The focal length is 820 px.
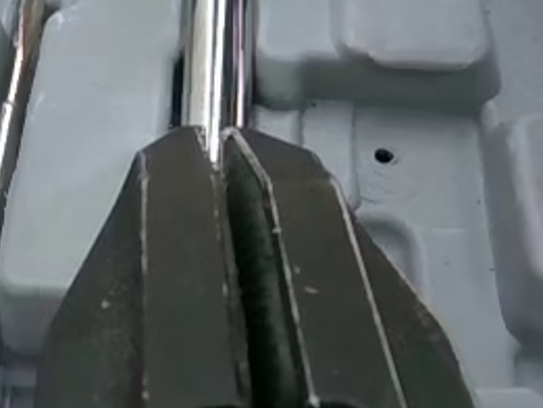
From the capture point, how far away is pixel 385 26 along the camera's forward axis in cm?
11.8

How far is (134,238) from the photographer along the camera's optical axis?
0.075m

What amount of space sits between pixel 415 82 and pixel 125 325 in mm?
70

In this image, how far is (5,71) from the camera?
114 mm

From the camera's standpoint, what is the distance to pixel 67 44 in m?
0.114

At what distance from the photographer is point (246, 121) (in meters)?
0.114

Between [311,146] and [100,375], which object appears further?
[311,146]

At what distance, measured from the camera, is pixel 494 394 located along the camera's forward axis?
3.82 inches

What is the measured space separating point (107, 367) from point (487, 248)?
7.0 centimetres

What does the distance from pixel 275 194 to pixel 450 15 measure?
2.07 inches

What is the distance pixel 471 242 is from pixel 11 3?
0.255 feet

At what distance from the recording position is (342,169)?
0.117 metres

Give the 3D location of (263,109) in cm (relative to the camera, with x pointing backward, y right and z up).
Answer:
(-11.9, -0.2, 1.4)

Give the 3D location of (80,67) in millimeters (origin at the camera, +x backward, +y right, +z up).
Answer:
(-112, -27, 19)

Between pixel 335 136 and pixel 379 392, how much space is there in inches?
2.52

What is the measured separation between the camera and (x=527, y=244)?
0.350 feet

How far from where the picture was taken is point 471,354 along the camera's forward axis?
108 mm

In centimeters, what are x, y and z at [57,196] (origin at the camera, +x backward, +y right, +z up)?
(-10.1, -2.7, 0.1)

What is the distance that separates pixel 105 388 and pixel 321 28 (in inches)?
2.94
